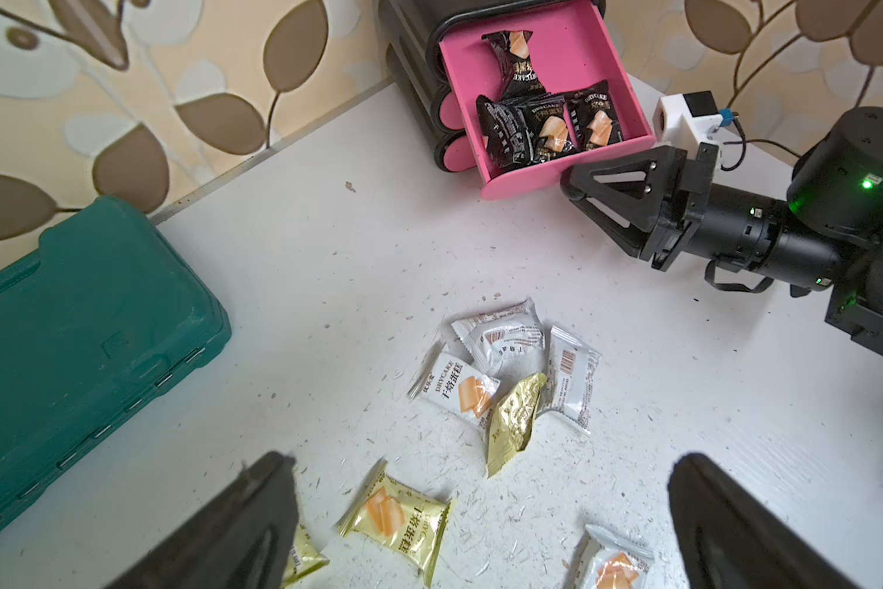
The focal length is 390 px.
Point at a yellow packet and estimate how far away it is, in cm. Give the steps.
Location: (391, 513)
Edges: (358, 495), (440, 547)
Span in the image = sqrt((440 - 358)**2 + (547 - 495)**2) = 97 px
Actual span ~ 7.2 cm
Depth = focal length * actual span / span in the image = 390 * 7.2 / 97 = 28.9 cm
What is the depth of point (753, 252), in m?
0.301
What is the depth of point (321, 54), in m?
0.508
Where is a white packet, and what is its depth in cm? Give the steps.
Location: (611, 575)
Edges: (581, 564), (646, 577)
Span in the image = sqrt((646 - 581)**2 + (577 - 564)**2) = 66 px
Actual span ~ 5.1 cm
Depth = focal length * actual span / span in the image = 390 * 5.1 / 66 = 30.1 cm
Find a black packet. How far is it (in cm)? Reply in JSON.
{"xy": [509, 40], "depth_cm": 36.7}
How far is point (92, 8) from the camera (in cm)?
33.3
